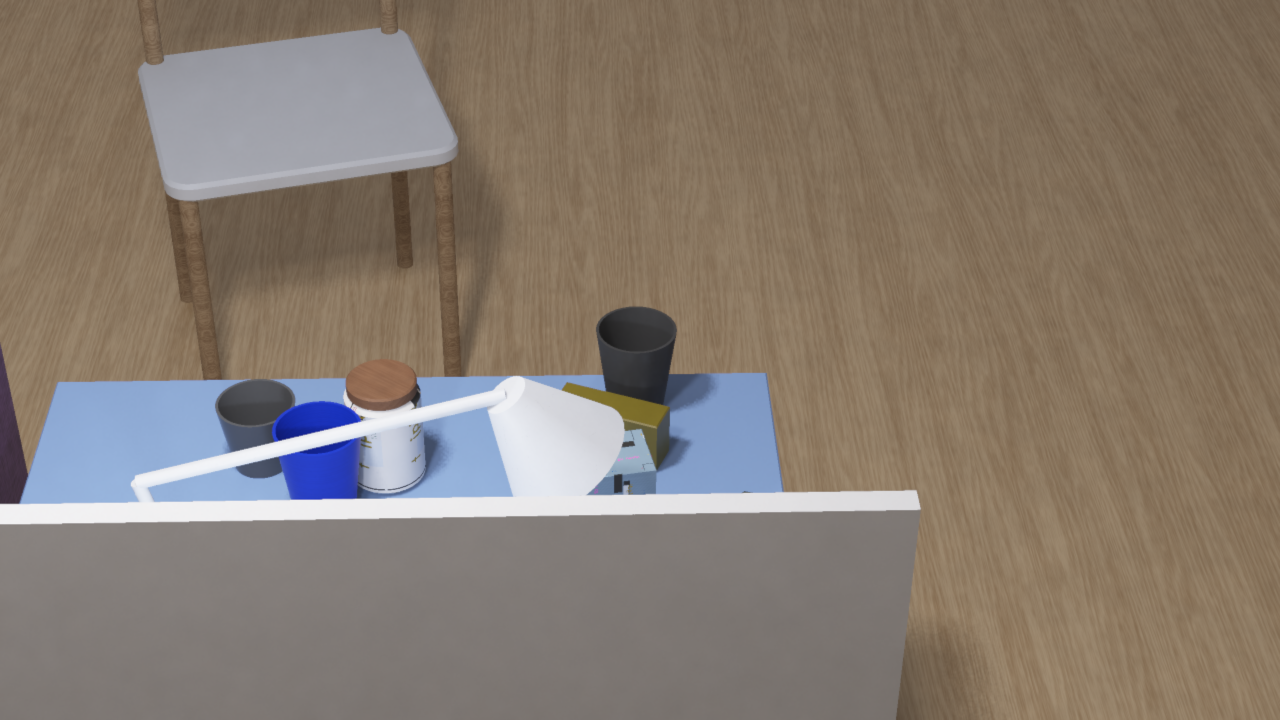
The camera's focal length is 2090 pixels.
[request] From the viewpoint of this shot, is the cup at (253,420) under 3 metres away?
[reply] yes
[request] If I'm looking through this camera, how far away is the jar at (392,449)?
[reply] About 2.13 metres.
[request] Along the camera's viewing axis, how much farther is point (742,236) than point (1147,708)?
[reply] Roughly 0.94 metres farther from the camera.
[request] I'd like the distance from the camera to point (92,369).
[reply] The depth is 3.43 metres.
[request] Let me know the depth of point (445,393).
[reply] Around 2.31 metres.
[request] Depth estimate for point (488,90), please.
[reply] Estimated at 4.21 metres.
